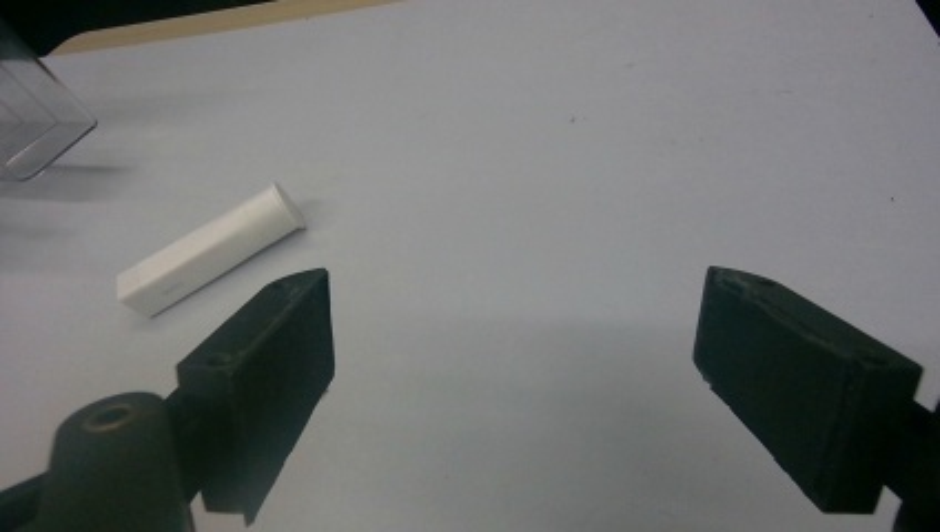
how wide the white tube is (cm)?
2.4 cm.
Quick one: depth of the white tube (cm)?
23.0 cm.
